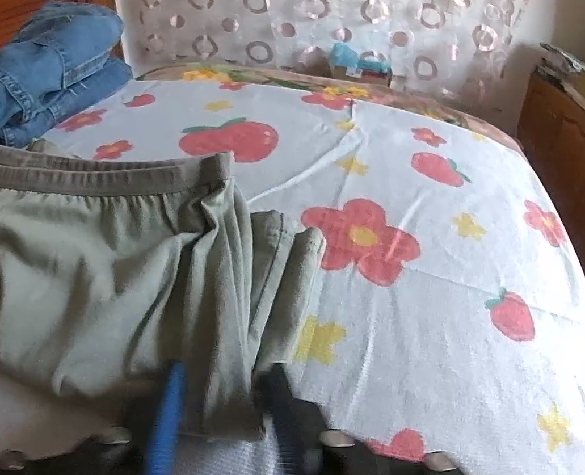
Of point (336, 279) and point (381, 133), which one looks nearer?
point (336, 279)

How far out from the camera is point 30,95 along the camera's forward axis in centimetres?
22.0

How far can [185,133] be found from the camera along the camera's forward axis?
270 millimetres

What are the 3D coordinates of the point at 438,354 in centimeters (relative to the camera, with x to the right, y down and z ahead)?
(6.7, 4.9, 14.0)

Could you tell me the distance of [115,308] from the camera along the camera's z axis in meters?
0.12

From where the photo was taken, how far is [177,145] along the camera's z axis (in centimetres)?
25.5

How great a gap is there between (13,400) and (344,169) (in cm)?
23.7

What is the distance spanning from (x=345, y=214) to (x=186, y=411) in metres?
0.14

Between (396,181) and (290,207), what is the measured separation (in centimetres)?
8.6

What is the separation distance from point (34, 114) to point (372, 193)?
30.1 cm

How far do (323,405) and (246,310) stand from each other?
1.84 inches

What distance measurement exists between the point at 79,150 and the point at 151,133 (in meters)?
0.06

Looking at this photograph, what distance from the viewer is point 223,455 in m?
0.10

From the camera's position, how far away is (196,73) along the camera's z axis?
1200mm

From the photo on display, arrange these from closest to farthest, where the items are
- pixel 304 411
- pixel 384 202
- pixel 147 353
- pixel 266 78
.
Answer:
pixel 304 411 < pixel 147 353 < pixel 384 202 < pixel 266 78

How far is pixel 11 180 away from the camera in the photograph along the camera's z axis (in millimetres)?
148

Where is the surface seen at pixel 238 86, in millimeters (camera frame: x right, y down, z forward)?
(-54, -170, 363)

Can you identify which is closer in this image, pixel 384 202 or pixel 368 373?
pixel 368 373

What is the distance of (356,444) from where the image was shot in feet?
0.24

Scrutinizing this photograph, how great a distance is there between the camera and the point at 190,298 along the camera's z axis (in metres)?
0.12

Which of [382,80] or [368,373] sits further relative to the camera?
[382,80]

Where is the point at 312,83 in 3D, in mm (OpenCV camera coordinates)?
(96, -575, 1223)

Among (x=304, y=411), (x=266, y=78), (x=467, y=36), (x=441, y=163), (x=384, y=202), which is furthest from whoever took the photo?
(x=467, y=36)
